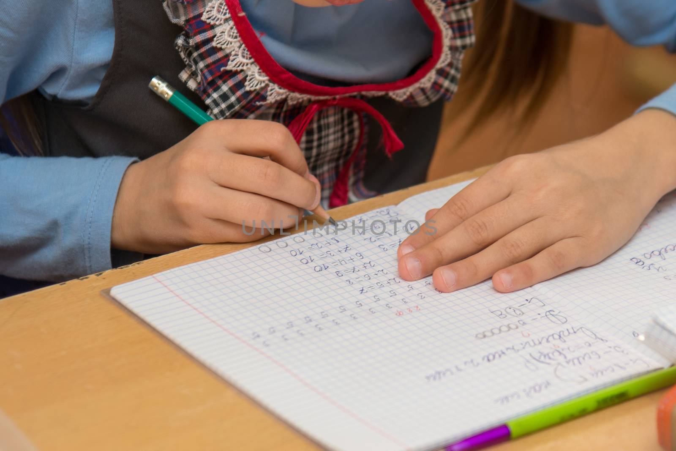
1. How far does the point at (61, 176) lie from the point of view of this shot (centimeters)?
Approx. 50.8 centimeters.
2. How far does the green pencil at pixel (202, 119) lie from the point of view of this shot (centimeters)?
Approx. 51.3 centimeters.
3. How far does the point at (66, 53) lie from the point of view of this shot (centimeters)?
Approx. 50.8 centimeters.
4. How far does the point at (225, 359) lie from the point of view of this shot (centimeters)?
Approx. 38.8 centimeters.
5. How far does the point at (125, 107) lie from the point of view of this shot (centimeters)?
Approx. 52.9 centimeters.
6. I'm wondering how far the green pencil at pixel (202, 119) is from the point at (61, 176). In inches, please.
Approx. 2.9 inches.
